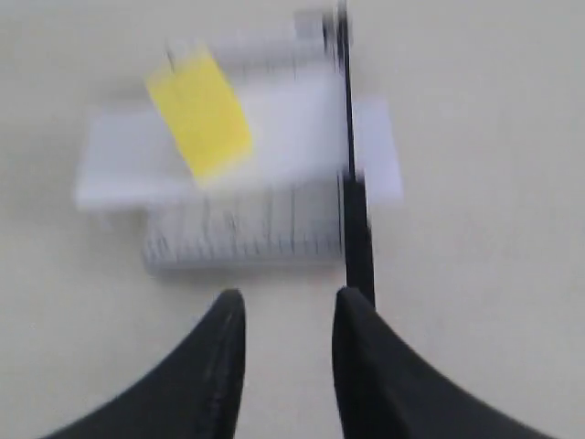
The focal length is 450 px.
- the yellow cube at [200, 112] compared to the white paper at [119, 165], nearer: yellow cube
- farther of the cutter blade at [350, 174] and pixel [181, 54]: pixel [181, 54]
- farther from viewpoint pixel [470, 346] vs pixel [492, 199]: pixel [492, 199]
